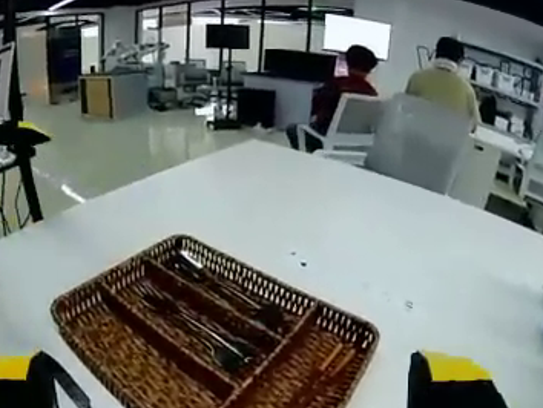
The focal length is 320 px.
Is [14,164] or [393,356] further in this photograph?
[14,164]

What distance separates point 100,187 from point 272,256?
2293mm

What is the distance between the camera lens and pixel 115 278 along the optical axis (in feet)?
1.408

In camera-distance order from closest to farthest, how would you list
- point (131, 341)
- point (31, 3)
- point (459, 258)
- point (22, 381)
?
point (22, 381)
point (131, 341)
point (459, 258)
point (31, 3)

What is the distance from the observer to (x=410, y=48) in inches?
164.13

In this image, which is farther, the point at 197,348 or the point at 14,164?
the point at 14,164

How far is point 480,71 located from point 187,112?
4692 mm

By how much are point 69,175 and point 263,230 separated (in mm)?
2641

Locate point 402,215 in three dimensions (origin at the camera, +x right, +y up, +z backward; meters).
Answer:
(0.363, -0.027, -0.845)

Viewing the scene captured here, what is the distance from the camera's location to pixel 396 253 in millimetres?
662

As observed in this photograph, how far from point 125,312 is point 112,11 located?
6885mm

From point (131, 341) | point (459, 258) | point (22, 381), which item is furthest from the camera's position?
point (459, 258)

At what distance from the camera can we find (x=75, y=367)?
0.313 metres

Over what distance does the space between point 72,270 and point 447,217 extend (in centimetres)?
96.7

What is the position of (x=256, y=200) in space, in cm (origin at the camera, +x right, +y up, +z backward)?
(-3.6, 1.0, -82.4)

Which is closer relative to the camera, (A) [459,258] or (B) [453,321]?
(B) [453,321]

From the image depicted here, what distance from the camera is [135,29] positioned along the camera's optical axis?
5591mm

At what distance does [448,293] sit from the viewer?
54.8 cm

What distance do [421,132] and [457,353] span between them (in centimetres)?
110.3

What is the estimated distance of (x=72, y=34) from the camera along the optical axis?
4799 millimetres

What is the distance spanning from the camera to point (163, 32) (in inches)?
217.24

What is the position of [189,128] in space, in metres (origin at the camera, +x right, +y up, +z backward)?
(-1.095, 1.052, -4.257)

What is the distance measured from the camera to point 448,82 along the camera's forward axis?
178.6 centimetres
